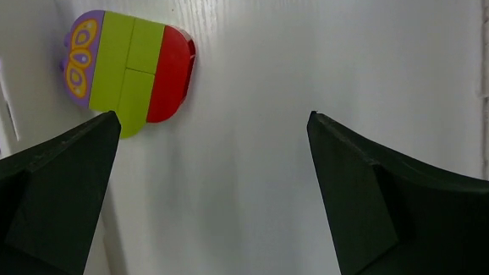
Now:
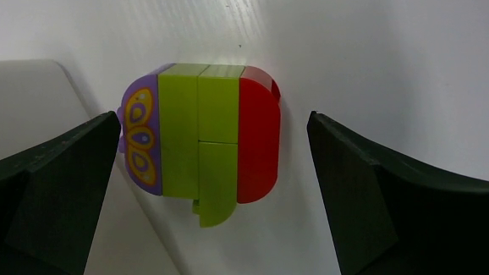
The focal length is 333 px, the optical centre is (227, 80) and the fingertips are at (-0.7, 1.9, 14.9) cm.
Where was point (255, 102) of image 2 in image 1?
[173, 47]
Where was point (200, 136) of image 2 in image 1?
[128, 64]
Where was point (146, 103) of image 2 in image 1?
[91, 31]
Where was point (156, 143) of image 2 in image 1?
[92, 64]
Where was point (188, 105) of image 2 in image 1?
[123, 39]
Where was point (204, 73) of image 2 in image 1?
[141, 17]
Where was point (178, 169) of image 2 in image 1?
[105, 88]
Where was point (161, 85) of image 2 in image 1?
[106, 19]
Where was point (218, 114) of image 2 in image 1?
[144, 50]
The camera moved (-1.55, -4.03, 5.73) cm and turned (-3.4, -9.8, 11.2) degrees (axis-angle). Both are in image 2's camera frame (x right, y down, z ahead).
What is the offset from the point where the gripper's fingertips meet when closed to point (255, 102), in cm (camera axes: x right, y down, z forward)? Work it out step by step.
Same point in image 1: (173, 47)
Lens distortion: small
Without the rotation = (173, 47) rotated by (3.4, 9.8, -11.2) degrees = (223, 33)
Shift in y = 33 - 102 = -69 px
Pixels from centre = 33 - 80 = -47 px
Depth = (focal length * move down - pixels from centre * move ahead) / shift = (333 * (-4.03) - (-47) * 5.73) / (-69) = (-1341.99 - (-269.31)) / (-69) = -1072.68 / (-69) = 15.5 cm
Right of the camera = (x - centre x) * depth / focal length = (255 - 227) * 15.5 / 333 = 1.3 cm
Down from the camera = (y - centre y) * depth / focal length = (102 - 80) * 15.5 / 333 = 1.0 cm
From the fingertips = (right, down, depth) - fingertips = (1.3, 1.0, 15.5) - (-0.7, 1.9, 14.9) = (2.0, -0.9, 0.6) cm
If I closed now, would that point be between the fingertips? maybe
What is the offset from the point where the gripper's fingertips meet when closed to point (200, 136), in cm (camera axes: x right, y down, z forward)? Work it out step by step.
Same point in image 1: (128, 64)
Lens distortion: small
Without the rotation = (128, 64) rotated by (3.4, 9.8, -11.2) degrees = (184, 59)
Shift in y = 59 - 136 = -77 px
Pixels from centre = 59 - 80 = -21 px
Depth = (focal length * move down - pixels from centre * move ahead) / shift = (333 * (-4.03) - (-21) * 5.73) / (-77) = (-1341.99 - (-120.33)) / (-77) = -1221.66 / (-77) = 15.9 cm
Right of the camera = (x - centre x) * depth / focal length = (200 - 227) * 15.9 / 333 = -1.3 cm
Down from the camera = (y - centre y) * depth / focal length = (136 - 80) * 15.9 / 333 = 2.7 cm
From the fingertips = (right, down, depth) - fingertips = (-1.3, 2.7, 15.9) - (-0.7, 1.9, 14.9) = (-0.6, 0.8, 1.0) cm
If I closed now, would that point be between the fingertips? maybe
